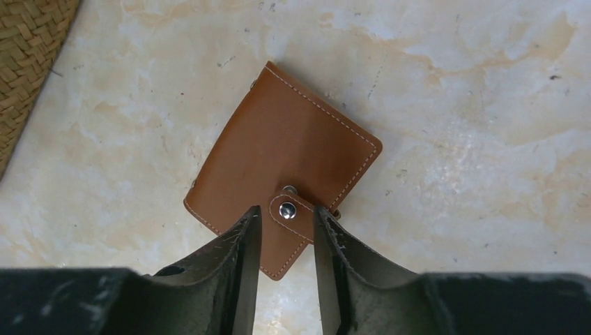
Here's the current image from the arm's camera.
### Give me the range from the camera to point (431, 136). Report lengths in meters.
0.161 m

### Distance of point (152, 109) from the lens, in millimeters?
198 mm

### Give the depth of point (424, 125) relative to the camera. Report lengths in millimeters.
160 mm

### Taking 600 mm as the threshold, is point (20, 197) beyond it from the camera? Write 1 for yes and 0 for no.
0

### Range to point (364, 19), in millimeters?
156 mm

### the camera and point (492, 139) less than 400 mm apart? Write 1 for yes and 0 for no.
1

